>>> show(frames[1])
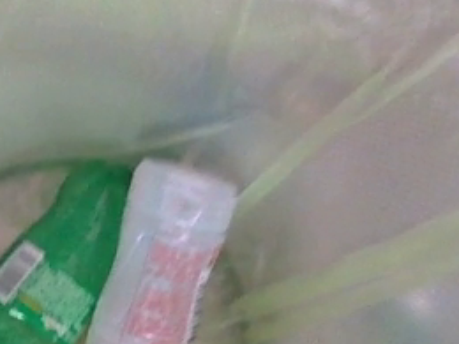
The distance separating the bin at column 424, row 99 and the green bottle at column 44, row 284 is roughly 22.1 cm.
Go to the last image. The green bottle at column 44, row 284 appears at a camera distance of 36.1 cm.
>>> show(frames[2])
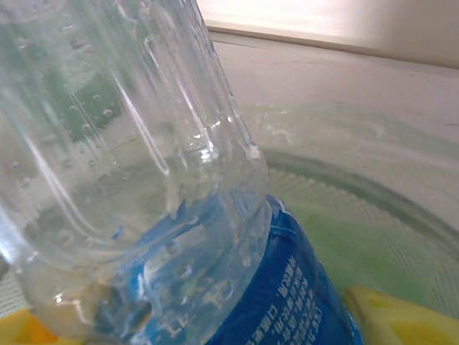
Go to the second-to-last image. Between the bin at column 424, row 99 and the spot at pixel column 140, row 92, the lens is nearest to the bin at column 424, row 99.
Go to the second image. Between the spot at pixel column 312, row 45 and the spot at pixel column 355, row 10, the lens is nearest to the spot at pixel column 355, row 10.
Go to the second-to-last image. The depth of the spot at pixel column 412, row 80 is 23.4 cm.
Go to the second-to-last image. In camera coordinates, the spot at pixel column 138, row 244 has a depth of 35.2 cm.
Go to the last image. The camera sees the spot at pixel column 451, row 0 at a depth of 37.3 cm.
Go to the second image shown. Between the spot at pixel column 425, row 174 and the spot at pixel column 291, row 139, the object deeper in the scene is the spot at pixel column 291, row 139.
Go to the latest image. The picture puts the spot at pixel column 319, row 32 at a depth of 51.3 cm.
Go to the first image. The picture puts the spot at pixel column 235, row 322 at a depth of 44.0 cm.
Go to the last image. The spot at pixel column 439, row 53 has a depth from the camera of 43.9 cm.
